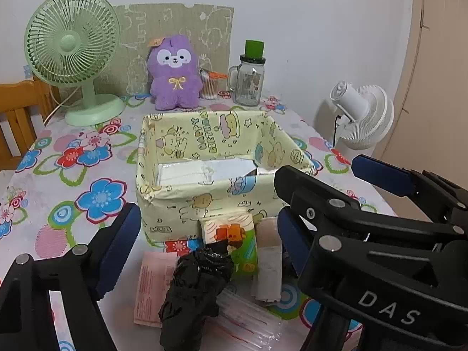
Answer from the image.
* **camera depth of the yellow cartoon-print fabric box:** 20.7 centimetres
* **greater camera distance (the green fan, the purple plush):** the purple plush
* **the purple plush_width:** 12.6 centimetres
